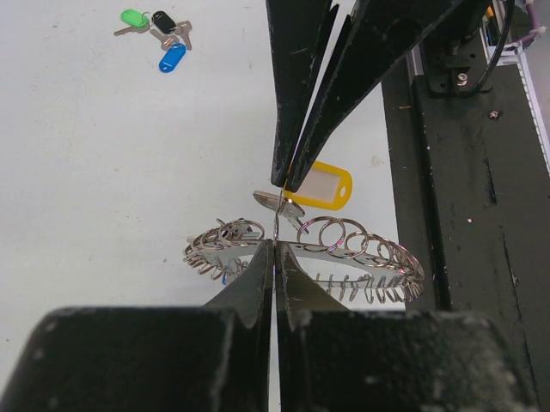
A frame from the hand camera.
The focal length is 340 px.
Give the 3D distance separating the yellow-capped key at (x=322, y=187) and the spot at pixel (x=51, y=85). Round it.

47 centimeters

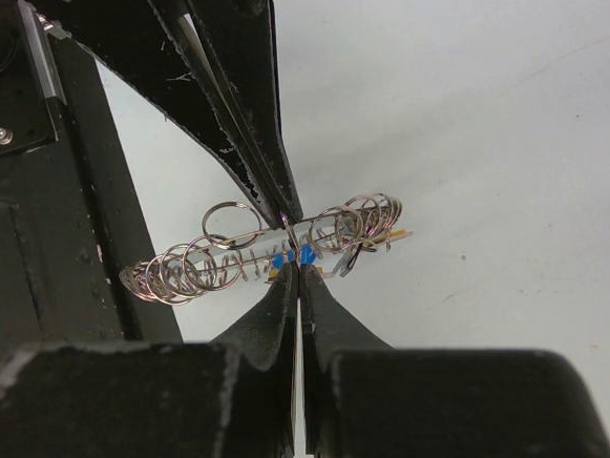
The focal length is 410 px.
Give the 3D distance separating the spot at pixel (x=313, y=42) and the spot at pixel (x=49, y=51). Round it.

25 centimeters

